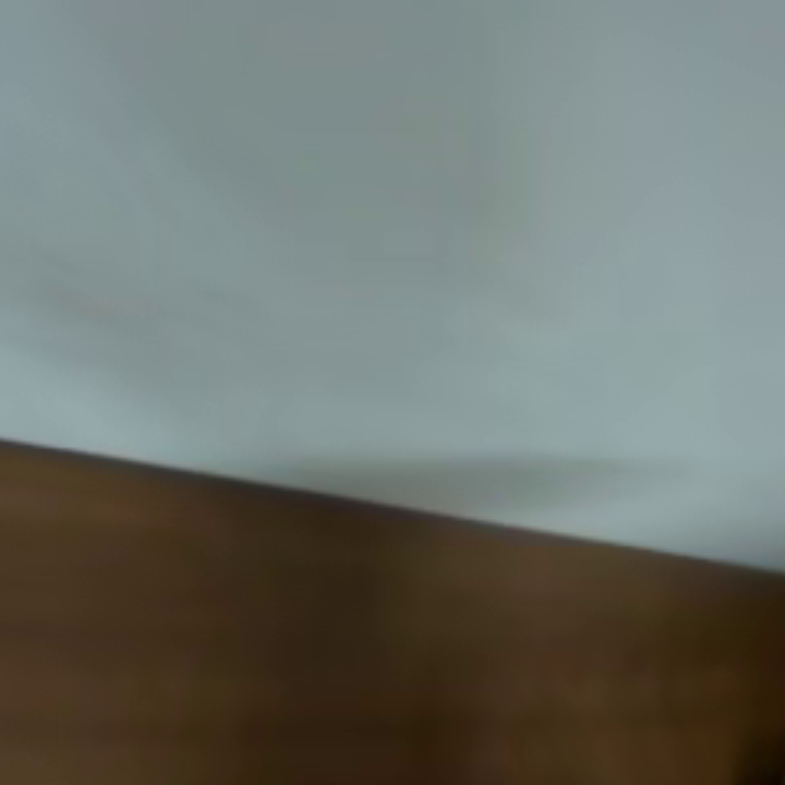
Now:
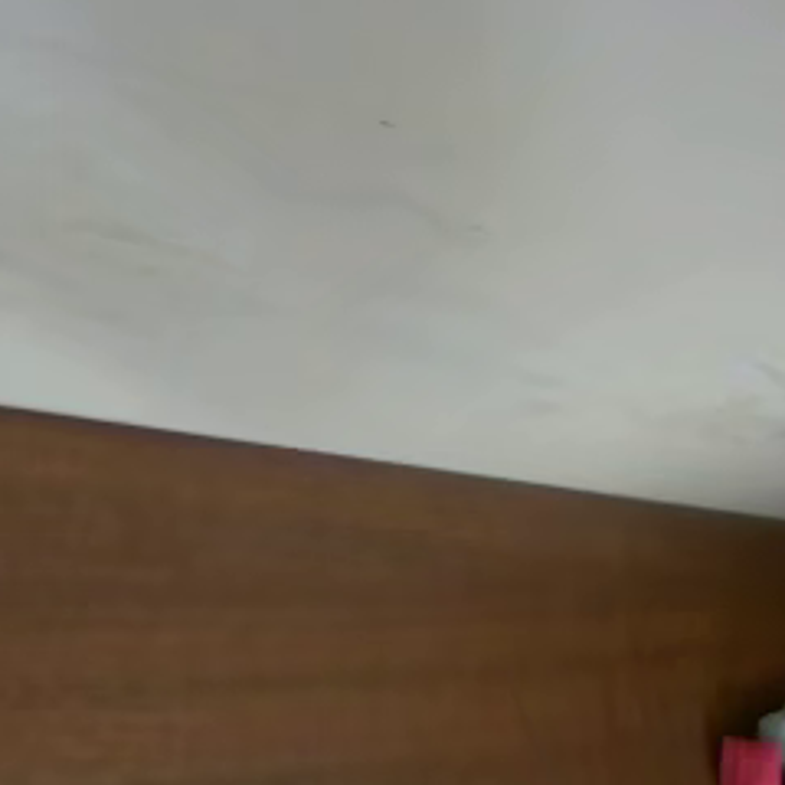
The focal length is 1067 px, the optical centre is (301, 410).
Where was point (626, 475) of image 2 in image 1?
[659, 531]
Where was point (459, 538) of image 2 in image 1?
[498, 589]
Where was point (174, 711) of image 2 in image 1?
[229, 752]
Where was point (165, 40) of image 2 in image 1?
[276, 136]
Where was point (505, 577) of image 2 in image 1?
[541, 628]
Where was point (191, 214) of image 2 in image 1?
[277, 285]
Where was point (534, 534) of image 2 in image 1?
[569, 587]
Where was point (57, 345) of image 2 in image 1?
[134, 399]
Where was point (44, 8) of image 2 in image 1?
[172, 108]
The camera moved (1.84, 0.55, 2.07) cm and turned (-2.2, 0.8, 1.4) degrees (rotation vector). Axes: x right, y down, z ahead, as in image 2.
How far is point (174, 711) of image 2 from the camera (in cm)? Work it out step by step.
Match in image 1: (229, 752)
Lens distortion: small
Without the rotation = (229, 752) rotated by (2.2, -0.8, -1.4) degrees = (223, 709)
Disparity in x = 223 - 174 = 49 px
Pixels from centre = 223 - 301 = -78 px
Depth = (focal length * move right - pixels from centre * move ahead) / disparity = (1067 * 1.84 - (-78) * 2.07) / 49 = (1963.28 - (-161.46)) / 49 = 2124.74 / 49 = 43.4 cm
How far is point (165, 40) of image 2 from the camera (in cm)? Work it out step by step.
Match in image 1: (276, 136)
Lens distortion: small
Without the rotation = (276, 136) rotated by (2.2, -0.8, -1.4) degrees = (253, 93)
Disparity in x = 253 - 165 = 88 px
Pixels from centre = 253 - 301 = -48 px
Depth = (focal length * move right - pixels from centre * move ahead) / disparity = (1067 * 1.84 - (-48) * 2.07) / 88 = (1963.28 - (-99.36)) / 88 = 2062.64 / 88 = 23.4 cm
